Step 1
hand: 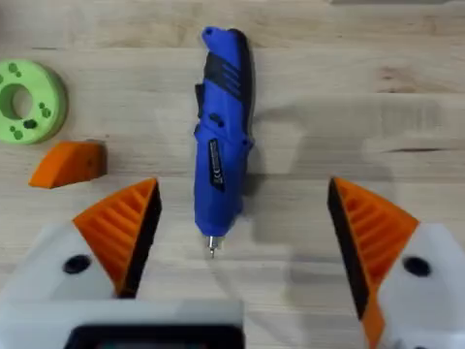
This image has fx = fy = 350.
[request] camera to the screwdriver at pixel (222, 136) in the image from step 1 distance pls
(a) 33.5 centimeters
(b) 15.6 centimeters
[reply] a
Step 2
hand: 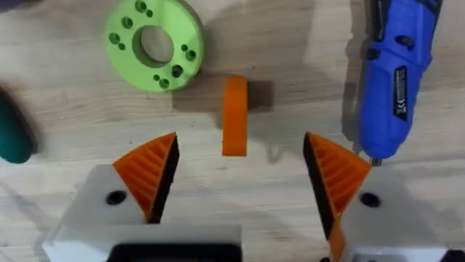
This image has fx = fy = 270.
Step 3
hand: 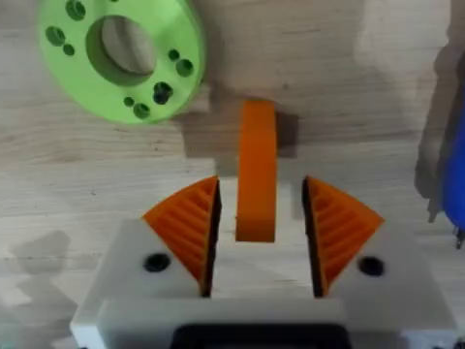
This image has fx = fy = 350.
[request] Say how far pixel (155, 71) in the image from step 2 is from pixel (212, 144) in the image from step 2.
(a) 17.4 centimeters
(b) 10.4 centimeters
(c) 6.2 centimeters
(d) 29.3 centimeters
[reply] b
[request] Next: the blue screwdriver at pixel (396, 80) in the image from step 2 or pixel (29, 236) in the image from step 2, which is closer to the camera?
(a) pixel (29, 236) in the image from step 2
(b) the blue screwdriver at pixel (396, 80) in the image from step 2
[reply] b
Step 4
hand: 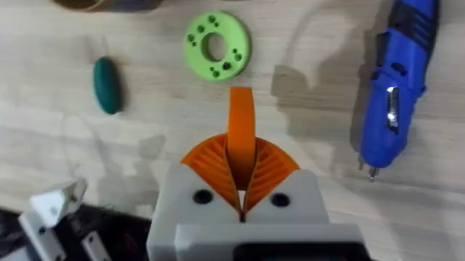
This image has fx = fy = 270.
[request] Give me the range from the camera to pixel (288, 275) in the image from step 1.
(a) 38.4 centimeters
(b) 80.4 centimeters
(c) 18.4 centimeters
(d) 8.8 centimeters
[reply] a
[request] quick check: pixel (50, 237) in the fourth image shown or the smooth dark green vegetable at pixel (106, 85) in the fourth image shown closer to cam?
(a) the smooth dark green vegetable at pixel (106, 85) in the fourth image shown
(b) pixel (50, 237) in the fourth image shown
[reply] b
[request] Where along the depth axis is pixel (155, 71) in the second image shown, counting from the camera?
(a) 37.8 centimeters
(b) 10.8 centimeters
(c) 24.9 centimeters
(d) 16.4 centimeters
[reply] c
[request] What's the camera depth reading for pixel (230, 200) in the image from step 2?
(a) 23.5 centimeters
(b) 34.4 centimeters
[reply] b
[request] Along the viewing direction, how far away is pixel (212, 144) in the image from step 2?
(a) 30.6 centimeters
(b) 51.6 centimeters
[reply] a
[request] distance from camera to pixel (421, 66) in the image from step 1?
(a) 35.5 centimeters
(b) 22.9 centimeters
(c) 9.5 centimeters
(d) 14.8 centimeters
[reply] a
